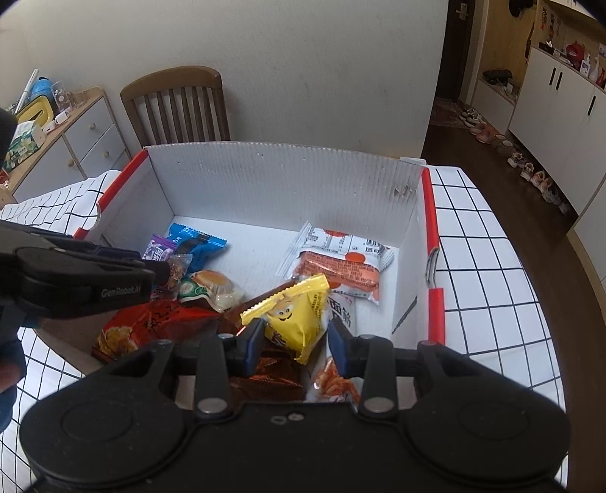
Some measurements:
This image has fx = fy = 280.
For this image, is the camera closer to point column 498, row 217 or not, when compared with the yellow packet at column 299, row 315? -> No.
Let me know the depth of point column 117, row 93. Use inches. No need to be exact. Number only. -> 31
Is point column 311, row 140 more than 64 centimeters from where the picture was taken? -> Yes.
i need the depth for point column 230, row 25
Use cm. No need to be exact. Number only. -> 65
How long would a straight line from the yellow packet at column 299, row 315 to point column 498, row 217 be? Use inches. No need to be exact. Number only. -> 66
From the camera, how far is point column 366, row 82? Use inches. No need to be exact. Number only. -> 33
